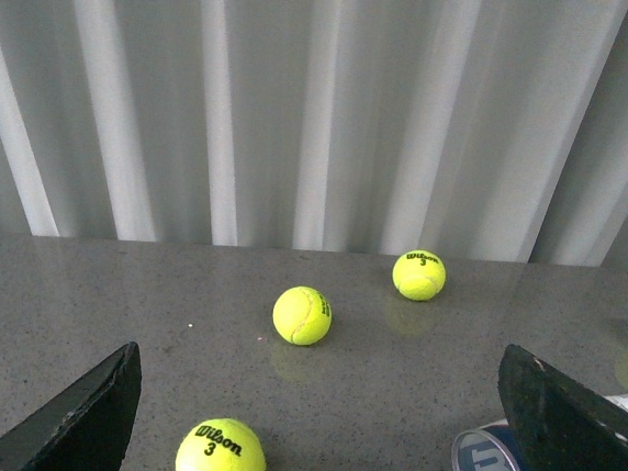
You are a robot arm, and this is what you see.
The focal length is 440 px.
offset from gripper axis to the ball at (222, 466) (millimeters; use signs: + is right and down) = [-47, 205]
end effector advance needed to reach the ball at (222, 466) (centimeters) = 12
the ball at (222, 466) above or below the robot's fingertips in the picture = below
